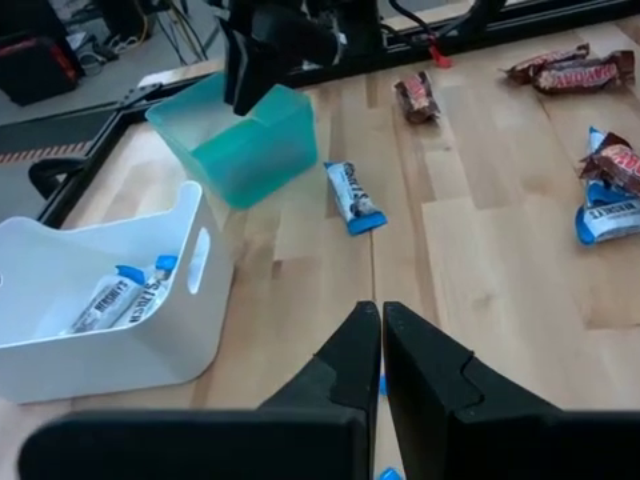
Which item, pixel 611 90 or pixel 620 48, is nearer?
pixel 611 90

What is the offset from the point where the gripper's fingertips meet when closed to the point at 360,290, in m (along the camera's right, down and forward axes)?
(0.016, 0.018, 0.220)

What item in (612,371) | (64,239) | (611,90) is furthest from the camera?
(611,90)

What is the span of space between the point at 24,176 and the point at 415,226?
9.783 feet

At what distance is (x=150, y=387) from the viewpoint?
31.6cm

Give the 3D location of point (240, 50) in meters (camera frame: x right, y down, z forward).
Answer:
(-0.069, -0.167, 0.384)

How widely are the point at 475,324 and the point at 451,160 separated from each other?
0.184 metres

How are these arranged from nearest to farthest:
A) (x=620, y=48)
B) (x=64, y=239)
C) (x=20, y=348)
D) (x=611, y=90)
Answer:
1. (x=20, y=348)
2. (x=64, y=239)
3. (x=611, y=90)
4. (x=620, y=48)

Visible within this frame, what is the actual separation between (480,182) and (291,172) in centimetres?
18.8

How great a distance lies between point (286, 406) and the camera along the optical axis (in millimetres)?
58

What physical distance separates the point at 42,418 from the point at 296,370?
0.195m

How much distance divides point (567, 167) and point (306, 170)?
0.249m

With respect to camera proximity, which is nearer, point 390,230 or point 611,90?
point 390,230

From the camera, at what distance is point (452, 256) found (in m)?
0.327

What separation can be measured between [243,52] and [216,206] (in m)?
0.155

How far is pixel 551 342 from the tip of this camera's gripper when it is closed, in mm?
203

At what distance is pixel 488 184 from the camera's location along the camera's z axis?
14.67 inches

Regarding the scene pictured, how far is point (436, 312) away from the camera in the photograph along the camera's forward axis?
297 mm

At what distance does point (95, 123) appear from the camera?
2.977m

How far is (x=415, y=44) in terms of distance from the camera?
56.3 cm

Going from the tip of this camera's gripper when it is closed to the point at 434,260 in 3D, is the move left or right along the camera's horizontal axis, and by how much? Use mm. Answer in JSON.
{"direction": "right", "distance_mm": 73}

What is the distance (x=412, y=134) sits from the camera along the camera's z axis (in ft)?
1.495

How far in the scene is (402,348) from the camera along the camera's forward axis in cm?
8.0

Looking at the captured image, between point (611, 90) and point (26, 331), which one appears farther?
point (611, 90)

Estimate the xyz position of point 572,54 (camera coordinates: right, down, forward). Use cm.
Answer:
(27.6, -20.3, 45.7)

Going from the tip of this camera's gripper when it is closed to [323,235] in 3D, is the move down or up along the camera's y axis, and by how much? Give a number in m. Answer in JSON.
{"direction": "up", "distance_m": 0.024}

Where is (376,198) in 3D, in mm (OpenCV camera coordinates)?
(53, -39, 399)
